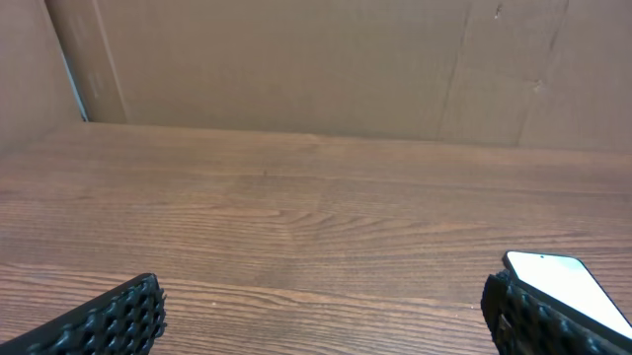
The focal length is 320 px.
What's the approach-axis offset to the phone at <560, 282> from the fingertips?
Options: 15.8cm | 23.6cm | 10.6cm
15.8cm
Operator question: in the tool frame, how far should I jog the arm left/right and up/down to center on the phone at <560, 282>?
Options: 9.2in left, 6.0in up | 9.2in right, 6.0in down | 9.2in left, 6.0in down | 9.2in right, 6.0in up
9.2in right, 6.0in down
